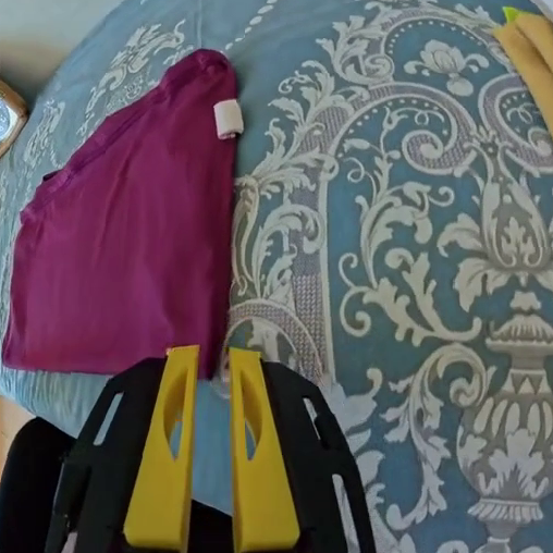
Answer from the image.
> Is pixel (134, 500) farther from the camera than pixel (125, 218), or is it the other way around?
pixel (125, 218)
> What depth does the camera see pixel (263, 520) at? In millimetres, please.
52mm
> Work out which of pixel (38, 533) and pixel (353, 196) is closer to the camera.
pixel (353, 196)
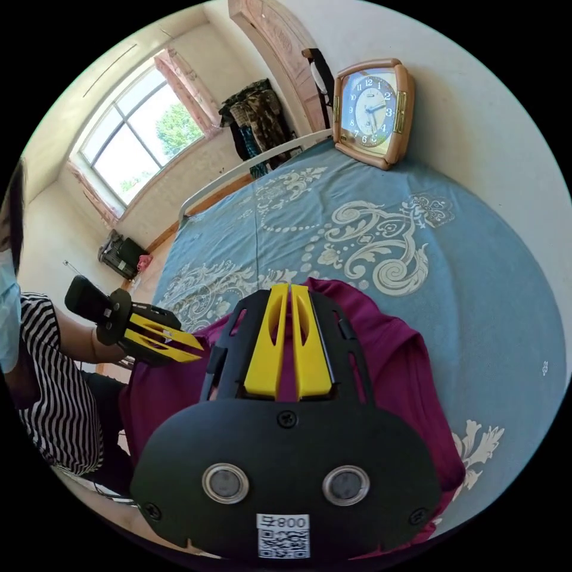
> Is pixel (383, 203) farther from the camera than pixel (202, 375), or is it the other way around?
pixel (383, 203)
> What depth does the camera see pixel (314, 189) at? In millimetres, please.
423mm
> Work out which of pixel (214, 220) and pixel (173, 202) is closer to the camera.
pixel (214, 220)
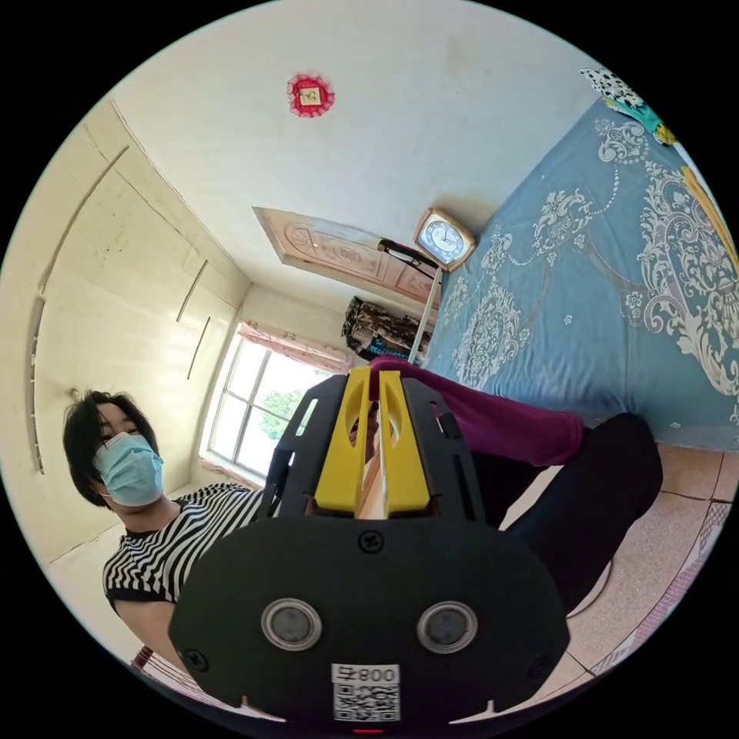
> Is pixel (203, 283) farther from the camera than pixel (269, 364), or is it the other way around?
pixel (269, 364)
> What depth does the camera see pixel (354, 275) at? In millimetres, please.
2409mm
> Work out which of pixel (205, 253) and pixel (261, 318) is closer to the camera.
pixel (205, 253)
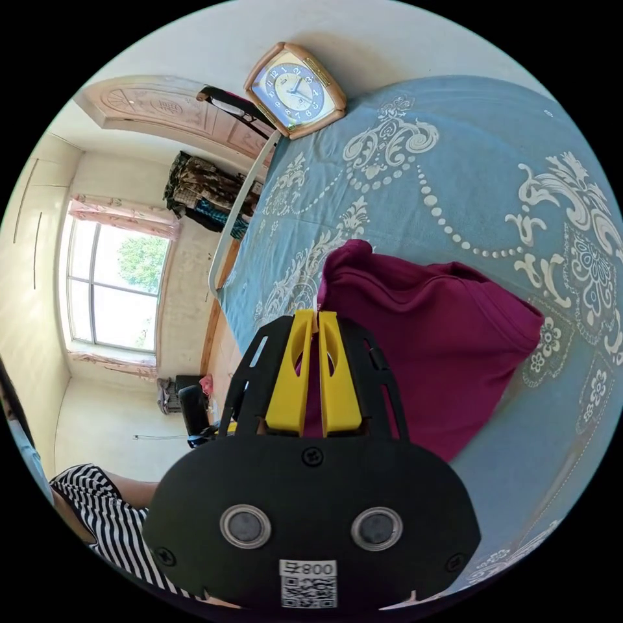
> Is pixel (410, 235) farther from the camera than pixel (321, 257), or is it the other way around?
pixel (321, 257)
> What depth does the camera see pixel (389, 201) at? In millimetres, please.
246mm
> Work out which of pixel (315, 154) and pixel (187, 360) is closer to the camera.
pixel (315, 154)
